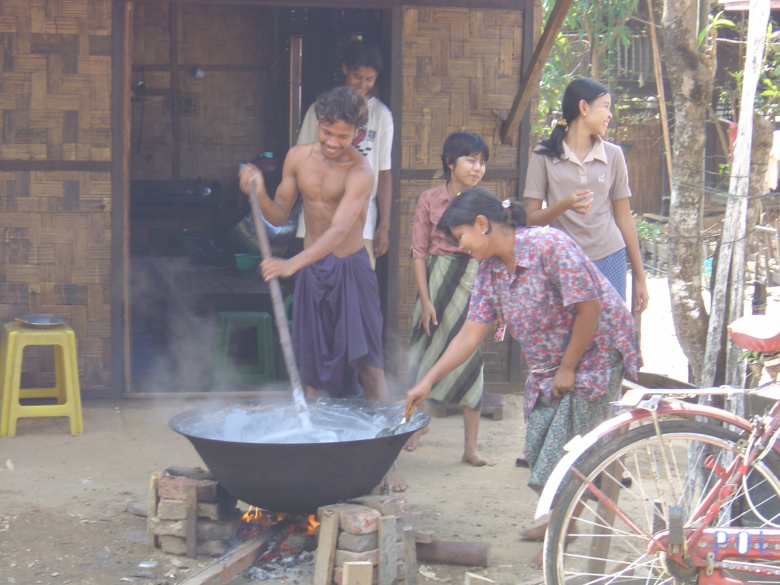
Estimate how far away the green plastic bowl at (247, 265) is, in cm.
808.6
